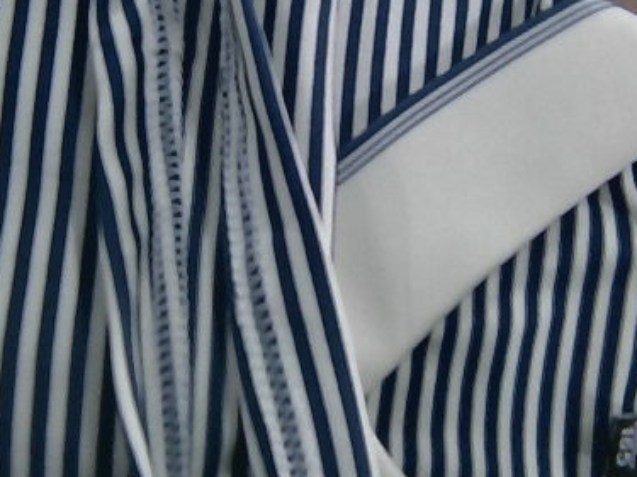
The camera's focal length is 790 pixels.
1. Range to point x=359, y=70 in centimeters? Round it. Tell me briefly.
Around 17 cm.
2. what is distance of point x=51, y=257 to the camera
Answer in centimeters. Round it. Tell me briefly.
Somewhere near 15 cm.
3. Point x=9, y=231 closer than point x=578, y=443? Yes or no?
yes
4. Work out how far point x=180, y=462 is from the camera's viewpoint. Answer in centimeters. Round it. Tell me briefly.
Estimated at 16 cm.
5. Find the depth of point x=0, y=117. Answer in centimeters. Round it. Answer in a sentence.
I'd estimate 16 cm.
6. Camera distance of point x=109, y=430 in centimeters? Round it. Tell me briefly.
Close to 16 cm.
